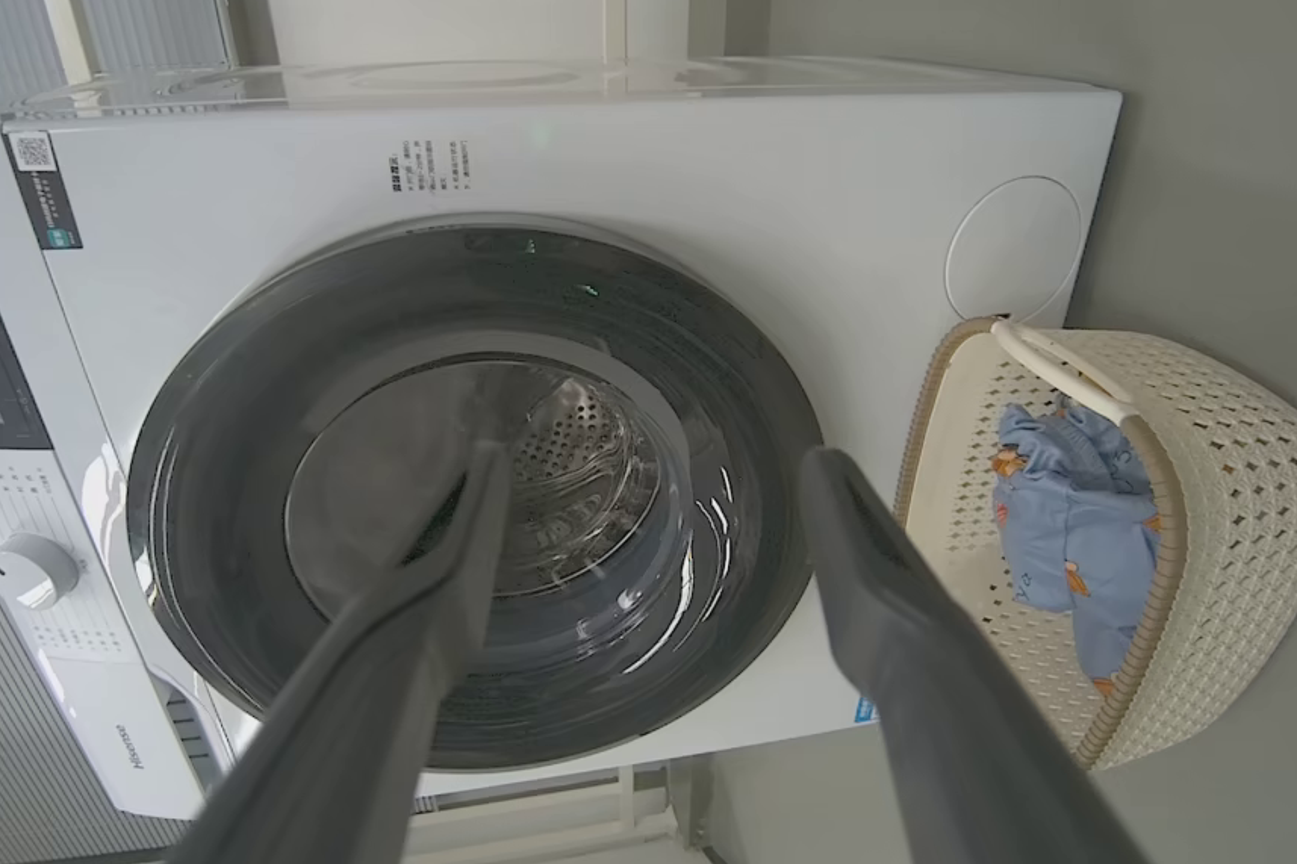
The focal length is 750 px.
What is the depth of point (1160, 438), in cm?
34.6
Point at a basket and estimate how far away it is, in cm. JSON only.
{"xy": [1253, 513], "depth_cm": 34.5}
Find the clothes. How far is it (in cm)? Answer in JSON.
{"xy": [1072, 542], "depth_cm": 42.2}
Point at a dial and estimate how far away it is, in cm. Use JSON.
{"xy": [31, 571], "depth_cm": 47.7}
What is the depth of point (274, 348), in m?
0.411
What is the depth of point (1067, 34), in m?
0.539
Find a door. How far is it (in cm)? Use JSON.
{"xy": [224, 530], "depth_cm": 46.8}
